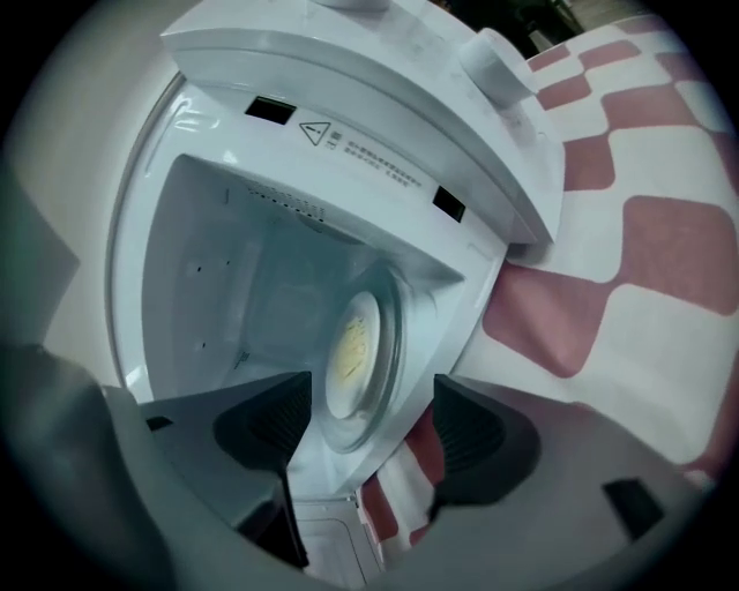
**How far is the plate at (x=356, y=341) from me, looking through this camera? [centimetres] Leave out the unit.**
19.1

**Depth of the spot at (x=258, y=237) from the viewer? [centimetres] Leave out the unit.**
23.6

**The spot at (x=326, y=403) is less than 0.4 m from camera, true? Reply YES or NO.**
YES.

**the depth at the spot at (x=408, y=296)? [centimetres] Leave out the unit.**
15.4

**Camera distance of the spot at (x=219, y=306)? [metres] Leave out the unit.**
0.200

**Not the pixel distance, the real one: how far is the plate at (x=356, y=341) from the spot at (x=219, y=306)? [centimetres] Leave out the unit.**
19.9

